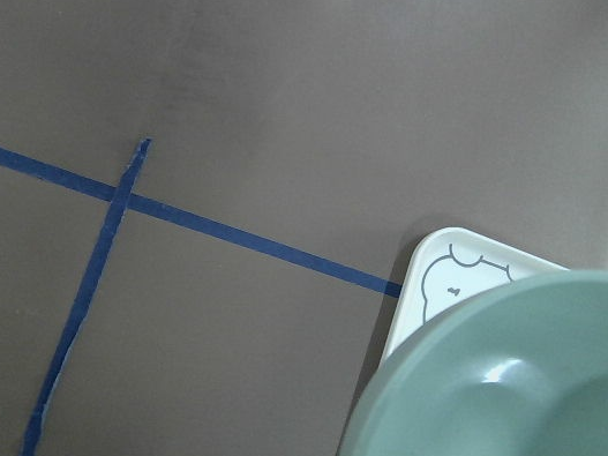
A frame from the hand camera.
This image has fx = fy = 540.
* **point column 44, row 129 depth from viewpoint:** 32 centimetres
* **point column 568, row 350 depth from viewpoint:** 20 centimetres
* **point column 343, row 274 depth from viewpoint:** 38 centimetres
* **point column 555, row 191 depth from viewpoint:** 44 centimetres
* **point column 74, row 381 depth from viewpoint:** 33 centimetres
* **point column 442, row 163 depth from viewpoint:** 41 centimetres
